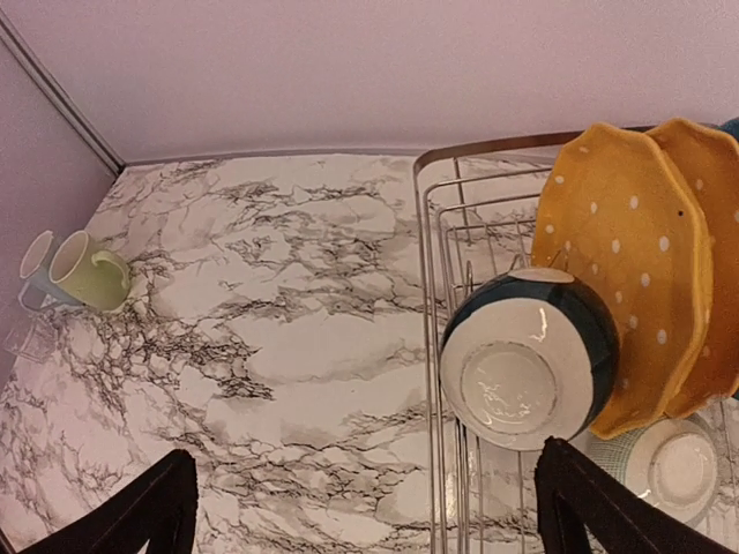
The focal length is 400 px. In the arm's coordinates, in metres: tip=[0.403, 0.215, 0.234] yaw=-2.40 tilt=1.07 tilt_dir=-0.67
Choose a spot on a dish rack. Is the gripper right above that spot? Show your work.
Dish rack: at (473, 241)
Where the gripper would land: (440, 495)
Gap right in the picture ≈ 0.057 m
Gap up in the picture ≈ 0.233 m
Picture right, in the arm's axes = (cos(yaw), sin(yaw)) = (cos(-2.40), sin(-2.40)) = (-0.737, -0.675)
Picture up, in the arm's axes = (-sin(yaw), cos(yaw)) = (0.675, -0.737)
Move = gap right × picture right + gap up × picture up = 0.057 × (-0.737, -0.675) + 0.233 × (0.675, -0.737) = (0.115, -0.210) m
Goal = tip + move = (0.403, 0.215) + (0.115, -0.210) = (0.518, 0.005) m
Distance to move = √(0.115² + (-0.210)²) = 0.239 m
Lined up (within 0.02 m)? 0.239 ≥ 0.02, so no
